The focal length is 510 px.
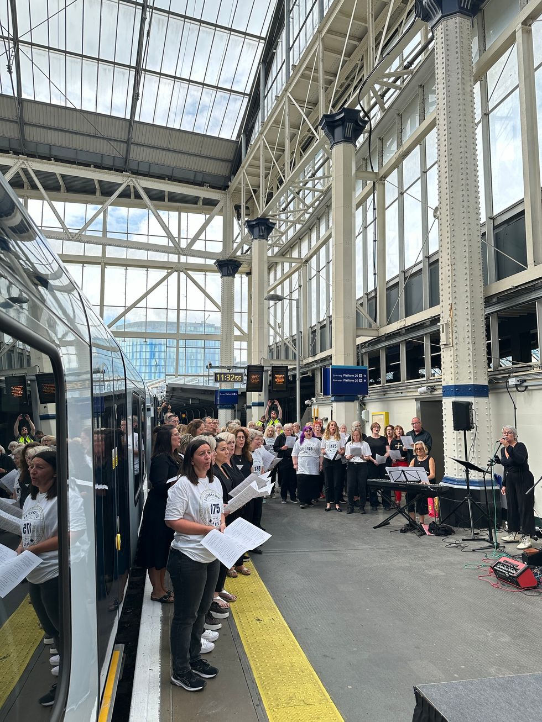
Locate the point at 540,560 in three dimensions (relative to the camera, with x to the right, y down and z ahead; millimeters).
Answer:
(3185, 2364, 6078)

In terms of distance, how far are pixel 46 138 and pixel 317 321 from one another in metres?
18.4

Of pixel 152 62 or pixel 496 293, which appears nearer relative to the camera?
pixel 496 293

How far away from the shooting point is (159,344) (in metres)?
35.4

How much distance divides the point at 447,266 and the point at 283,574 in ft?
20.9

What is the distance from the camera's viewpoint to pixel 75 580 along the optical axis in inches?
88.9

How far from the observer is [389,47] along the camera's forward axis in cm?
1634

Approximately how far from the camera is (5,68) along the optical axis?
83.7 feet

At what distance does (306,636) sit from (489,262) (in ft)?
28.6

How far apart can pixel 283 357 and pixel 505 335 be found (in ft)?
59.9

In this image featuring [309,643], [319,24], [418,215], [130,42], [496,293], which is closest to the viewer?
[309,643]

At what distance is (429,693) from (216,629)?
3.49 meters

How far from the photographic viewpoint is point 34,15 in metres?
23.7

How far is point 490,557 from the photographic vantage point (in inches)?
281

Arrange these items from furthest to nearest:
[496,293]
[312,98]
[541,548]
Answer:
[312,98] → [496,293] → [541,548]

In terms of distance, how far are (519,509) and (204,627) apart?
205 inches

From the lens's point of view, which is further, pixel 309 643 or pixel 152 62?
pixel 152 62

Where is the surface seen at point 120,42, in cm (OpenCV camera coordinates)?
(-748, -1580, 2547)

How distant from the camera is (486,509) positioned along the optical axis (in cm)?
866

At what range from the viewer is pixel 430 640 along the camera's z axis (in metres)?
4.49

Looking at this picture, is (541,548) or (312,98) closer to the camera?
(541,548)

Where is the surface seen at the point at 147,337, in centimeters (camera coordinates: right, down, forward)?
(-815, -153, 3384)

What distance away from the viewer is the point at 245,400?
2980cm
